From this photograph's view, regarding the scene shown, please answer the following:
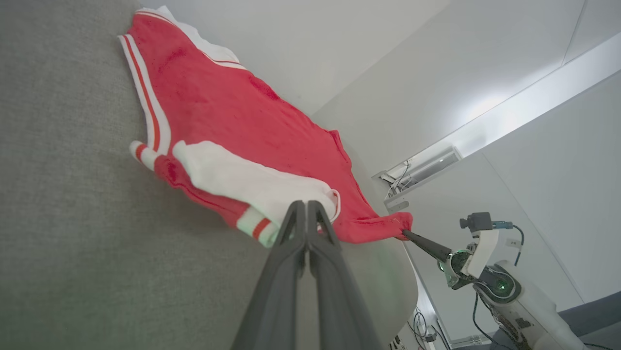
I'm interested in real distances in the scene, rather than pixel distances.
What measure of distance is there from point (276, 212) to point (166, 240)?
9.2cm

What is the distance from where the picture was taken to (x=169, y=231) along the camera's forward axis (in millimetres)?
162

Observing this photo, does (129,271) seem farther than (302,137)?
No

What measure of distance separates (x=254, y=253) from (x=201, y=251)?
0.049 meters

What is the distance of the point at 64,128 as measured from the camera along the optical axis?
0.141m

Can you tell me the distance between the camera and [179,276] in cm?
15.6

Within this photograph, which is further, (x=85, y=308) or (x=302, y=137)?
(x=302, y=137)

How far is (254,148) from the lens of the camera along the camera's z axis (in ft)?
0.846

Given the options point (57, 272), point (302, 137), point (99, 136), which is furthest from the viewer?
point (302, 137)

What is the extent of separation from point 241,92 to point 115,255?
0.727 ft

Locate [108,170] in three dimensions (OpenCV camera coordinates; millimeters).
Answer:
(-129, 2, 149)

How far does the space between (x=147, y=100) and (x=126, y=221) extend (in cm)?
10.0

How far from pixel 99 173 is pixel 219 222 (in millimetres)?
87

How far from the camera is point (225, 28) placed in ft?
1.642

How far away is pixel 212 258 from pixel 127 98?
5.55 inches

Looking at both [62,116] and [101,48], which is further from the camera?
[101,48]

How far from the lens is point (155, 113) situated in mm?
187

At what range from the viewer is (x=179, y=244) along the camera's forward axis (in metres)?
0.164

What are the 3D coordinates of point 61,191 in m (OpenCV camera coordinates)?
(-0.139, 0.013, 0.126)

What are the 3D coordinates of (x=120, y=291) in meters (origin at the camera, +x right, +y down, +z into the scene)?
(-0.107, 0.070, 0.129)

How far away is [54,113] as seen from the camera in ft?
0.457

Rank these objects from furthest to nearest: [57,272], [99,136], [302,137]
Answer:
[302,137] → [99,136] → [57,272]

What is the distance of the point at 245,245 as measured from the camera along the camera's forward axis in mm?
204
